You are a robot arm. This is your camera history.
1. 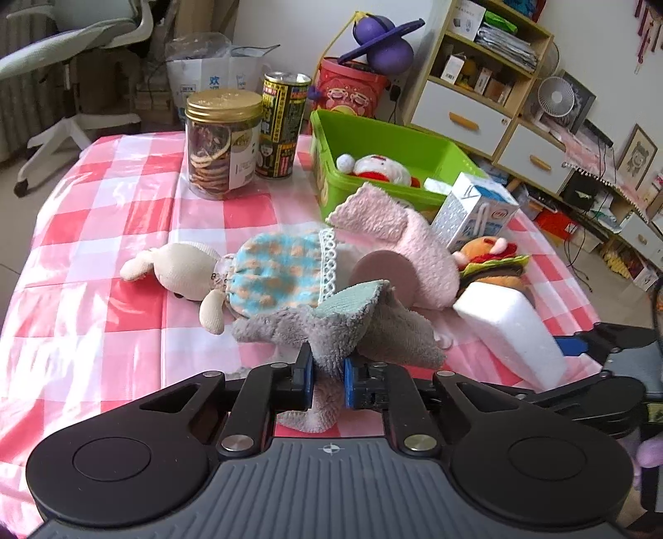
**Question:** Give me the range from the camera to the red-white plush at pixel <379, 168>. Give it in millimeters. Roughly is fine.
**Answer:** 327 millimeters

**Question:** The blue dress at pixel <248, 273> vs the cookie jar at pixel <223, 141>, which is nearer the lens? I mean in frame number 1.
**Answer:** The blue dress

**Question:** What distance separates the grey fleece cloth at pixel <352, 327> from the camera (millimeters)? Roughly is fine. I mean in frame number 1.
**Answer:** 126 millimeters

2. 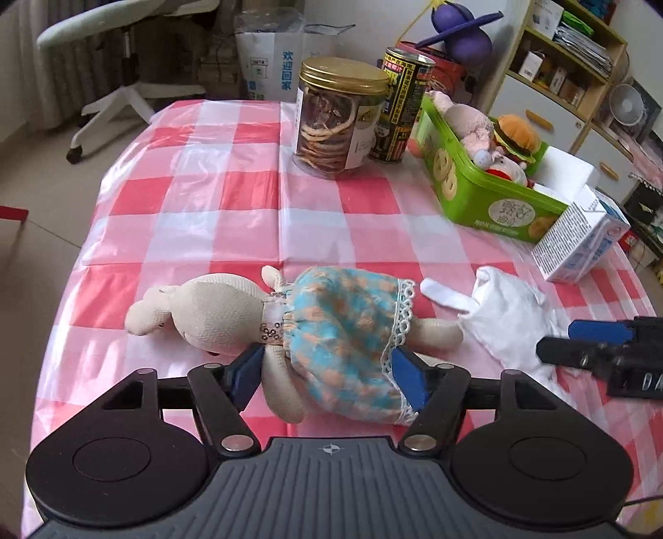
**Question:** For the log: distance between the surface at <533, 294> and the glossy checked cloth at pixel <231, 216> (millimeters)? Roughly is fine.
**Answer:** 252 millimeters

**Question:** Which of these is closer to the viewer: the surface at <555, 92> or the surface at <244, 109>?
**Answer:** The surface at <244, 109>

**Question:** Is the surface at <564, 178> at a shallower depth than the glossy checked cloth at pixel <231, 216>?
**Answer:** No

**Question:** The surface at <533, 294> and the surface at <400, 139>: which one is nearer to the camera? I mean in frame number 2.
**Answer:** The surface at <533, 294>

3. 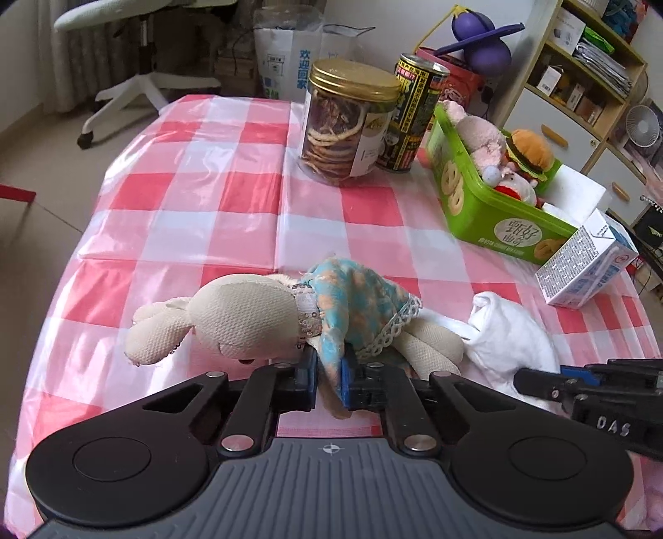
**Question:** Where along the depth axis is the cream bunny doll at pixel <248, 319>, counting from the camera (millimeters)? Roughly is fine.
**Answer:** 130 millimeters

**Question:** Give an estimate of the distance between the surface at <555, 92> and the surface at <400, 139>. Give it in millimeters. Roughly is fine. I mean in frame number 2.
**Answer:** 1069 millimeters

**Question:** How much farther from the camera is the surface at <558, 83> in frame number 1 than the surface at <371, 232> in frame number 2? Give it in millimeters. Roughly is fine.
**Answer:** 556 millimeters

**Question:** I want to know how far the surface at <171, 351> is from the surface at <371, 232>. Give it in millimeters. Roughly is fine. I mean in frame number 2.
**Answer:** 180 millimeters

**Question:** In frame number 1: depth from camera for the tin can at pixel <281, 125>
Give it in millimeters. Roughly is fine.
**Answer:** 317 millimeters

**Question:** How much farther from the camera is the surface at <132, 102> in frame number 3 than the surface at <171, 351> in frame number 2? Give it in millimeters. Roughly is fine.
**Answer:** 717 millimeters

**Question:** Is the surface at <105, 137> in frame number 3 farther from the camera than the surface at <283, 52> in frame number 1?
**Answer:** No

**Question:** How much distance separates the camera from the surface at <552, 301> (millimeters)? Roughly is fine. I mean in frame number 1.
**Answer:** 354 millimeters

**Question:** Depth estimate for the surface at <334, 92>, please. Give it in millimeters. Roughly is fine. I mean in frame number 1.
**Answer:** 977 millimeters

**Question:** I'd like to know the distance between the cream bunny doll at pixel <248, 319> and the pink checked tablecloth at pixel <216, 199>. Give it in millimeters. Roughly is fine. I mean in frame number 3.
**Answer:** 163 millimeters

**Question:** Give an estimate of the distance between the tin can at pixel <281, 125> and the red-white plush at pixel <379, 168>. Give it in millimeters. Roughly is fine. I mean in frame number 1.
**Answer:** 122 millimeters

